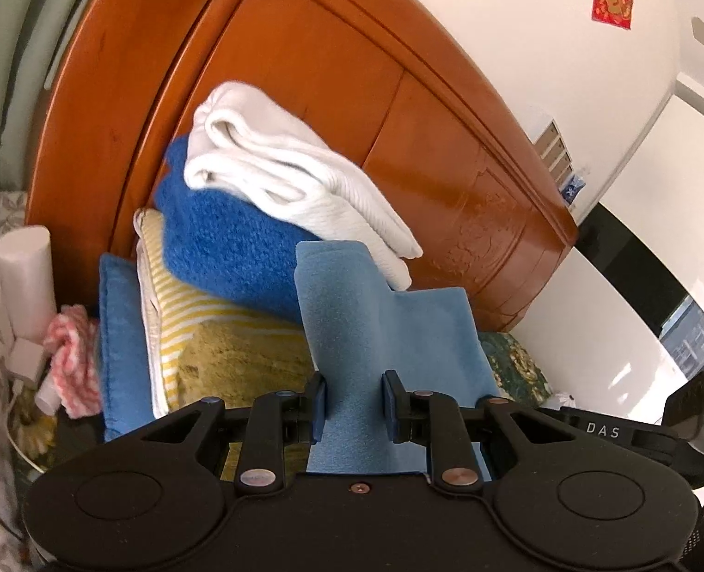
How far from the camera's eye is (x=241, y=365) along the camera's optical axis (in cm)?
19.8

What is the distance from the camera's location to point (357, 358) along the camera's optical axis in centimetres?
13.8

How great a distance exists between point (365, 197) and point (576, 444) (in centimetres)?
25.4

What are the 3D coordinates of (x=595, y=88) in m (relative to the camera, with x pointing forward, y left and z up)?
(0.844, -0.862, 0.712)

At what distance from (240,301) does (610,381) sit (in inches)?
70.08

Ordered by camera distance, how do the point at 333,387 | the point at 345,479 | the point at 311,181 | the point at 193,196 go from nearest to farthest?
the point at 345,479, the point at 333,387, the point at 193,196, the point at 311,181

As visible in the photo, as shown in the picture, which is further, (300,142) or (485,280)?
(485,280)

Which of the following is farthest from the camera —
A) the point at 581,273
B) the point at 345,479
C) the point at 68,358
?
the point at 581,273

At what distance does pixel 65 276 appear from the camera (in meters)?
0.334

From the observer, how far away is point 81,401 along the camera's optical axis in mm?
283

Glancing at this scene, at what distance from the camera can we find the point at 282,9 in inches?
11.32

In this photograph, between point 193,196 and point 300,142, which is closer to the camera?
point 193,196

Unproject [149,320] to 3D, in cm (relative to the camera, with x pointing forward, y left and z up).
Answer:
(26.4, 17.7, -2.9)

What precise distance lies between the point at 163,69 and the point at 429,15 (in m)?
0.397

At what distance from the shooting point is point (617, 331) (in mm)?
1317

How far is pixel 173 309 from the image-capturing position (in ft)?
0.765

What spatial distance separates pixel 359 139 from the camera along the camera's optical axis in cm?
45.0

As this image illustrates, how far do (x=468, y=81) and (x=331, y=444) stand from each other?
622mm

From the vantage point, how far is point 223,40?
0.275 metres

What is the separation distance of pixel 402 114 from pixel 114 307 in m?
0.459

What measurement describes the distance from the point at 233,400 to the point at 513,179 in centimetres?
80.9

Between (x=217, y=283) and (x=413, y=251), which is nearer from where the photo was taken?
(x=217, y=283)

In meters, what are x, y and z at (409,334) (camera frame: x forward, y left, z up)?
(0.190, -0.032, -0.027)
